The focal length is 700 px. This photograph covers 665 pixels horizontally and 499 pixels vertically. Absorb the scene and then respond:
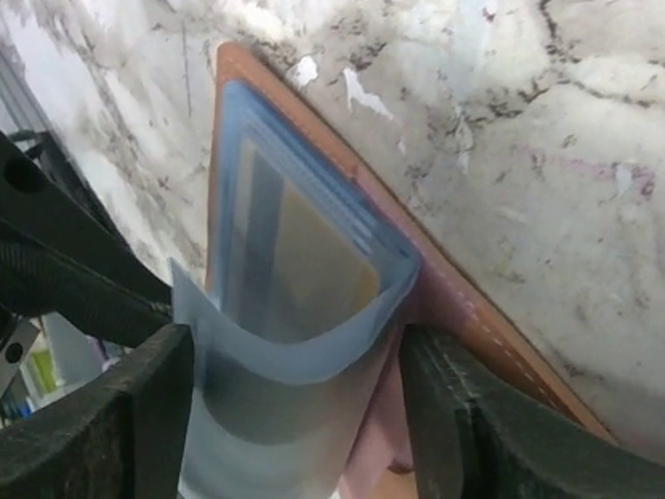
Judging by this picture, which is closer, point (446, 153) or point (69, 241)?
point (446, 153)

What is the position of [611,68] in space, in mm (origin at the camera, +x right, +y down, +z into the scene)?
(39, -25, 97)

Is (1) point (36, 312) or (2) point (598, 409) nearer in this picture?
(2) point (598, 409)

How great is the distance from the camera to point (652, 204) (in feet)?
0.32

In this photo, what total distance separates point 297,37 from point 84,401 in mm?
102

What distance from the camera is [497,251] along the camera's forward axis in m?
0.13

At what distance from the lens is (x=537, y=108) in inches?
4.32

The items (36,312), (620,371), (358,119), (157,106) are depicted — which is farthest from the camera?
(157,106)

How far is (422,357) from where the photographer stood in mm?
122

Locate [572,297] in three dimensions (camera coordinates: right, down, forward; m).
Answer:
(0.040, 0.008, 0.115)

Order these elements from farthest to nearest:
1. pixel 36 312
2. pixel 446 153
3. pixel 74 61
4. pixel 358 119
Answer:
pixel 74 61
pixel 36 312
pixel 358 119
pixel 446 153

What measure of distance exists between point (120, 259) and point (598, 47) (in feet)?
0.37

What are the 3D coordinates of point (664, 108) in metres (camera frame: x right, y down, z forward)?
(0.044, -0.019, 0.092)

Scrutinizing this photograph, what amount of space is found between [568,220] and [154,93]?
0.627 feet

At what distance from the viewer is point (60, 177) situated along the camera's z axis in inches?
17.40

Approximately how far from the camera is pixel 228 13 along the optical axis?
19.2 centimetres

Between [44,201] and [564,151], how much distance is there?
113 millimetres

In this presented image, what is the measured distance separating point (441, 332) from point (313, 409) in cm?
3.5

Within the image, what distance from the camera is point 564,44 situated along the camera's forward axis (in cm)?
10.2

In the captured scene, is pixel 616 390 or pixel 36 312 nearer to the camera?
pixel 616 390

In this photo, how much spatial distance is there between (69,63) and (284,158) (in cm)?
25.1

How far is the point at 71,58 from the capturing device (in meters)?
0.36

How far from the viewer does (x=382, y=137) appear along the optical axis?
147 mm
